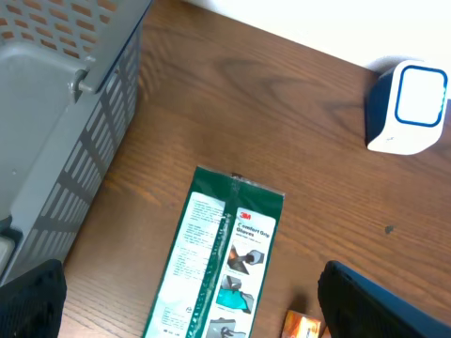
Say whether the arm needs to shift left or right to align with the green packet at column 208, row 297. right
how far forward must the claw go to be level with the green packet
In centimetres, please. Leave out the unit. 22
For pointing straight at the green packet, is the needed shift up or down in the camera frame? down
